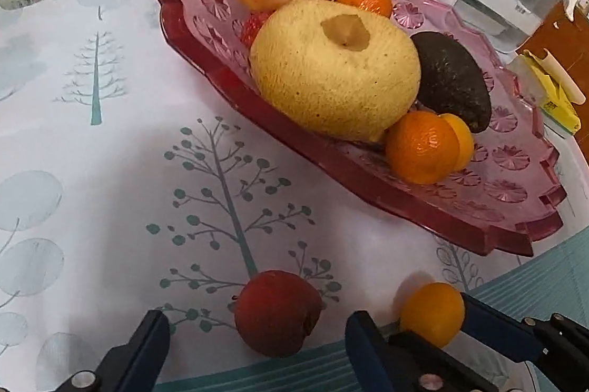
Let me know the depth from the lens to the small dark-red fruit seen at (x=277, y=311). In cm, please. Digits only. 11.0
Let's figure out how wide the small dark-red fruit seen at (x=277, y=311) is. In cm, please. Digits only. 3.0
